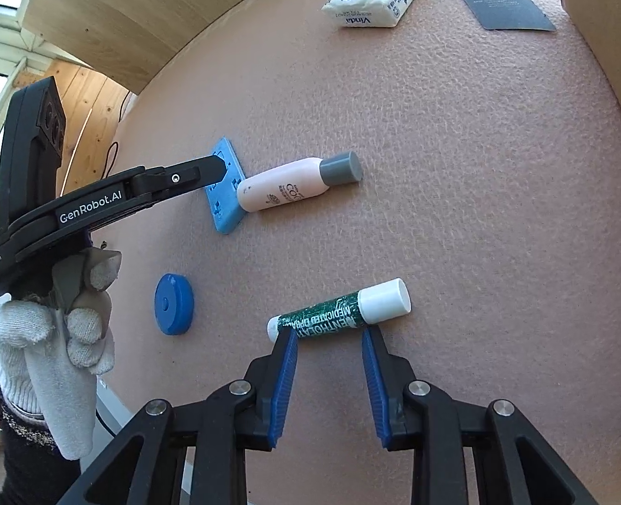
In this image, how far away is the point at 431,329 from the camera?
10.9cm

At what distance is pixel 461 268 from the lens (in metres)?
0.11

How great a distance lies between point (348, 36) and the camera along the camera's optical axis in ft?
0.53

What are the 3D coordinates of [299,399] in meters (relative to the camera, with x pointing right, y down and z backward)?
(-0.007, 0.080, -0.140)

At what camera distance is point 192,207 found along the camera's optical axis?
0.23 metres

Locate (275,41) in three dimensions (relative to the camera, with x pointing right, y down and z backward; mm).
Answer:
(-36, -198, -209)

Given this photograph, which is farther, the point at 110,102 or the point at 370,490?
the point at 110,102

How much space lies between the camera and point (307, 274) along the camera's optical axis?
148 millimetres

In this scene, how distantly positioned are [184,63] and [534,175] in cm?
47.8

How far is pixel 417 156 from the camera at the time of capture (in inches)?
4.86

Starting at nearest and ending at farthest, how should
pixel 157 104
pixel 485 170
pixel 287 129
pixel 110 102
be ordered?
pixel 485 170 < pixel 287 129 < pixel 157 104 < pixel 110 102

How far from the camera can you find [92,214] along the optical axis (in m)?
0.10

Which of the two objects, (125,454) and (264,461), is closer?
(125,454)

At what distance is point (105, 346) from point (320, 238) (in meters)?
0.17

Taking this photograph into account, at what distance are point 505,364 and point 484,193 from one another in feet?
0.24

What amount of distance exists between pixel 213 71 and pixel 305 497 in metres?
0.40

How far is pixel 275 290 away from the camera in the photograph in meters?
0.16

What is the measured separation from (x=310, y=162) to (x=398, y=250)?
6.2 cm

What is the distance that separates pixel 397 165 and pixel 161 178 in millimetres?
128

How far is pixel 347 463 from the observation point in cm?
11.7

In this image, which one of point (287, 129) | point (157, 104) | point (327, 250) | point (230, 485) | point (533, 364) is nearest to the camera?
point (230, 485)

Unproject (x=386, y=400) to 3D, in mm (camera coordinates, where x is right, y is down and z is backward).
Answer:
(22, 43, -72)

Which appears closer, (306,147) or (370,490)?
(370,490)
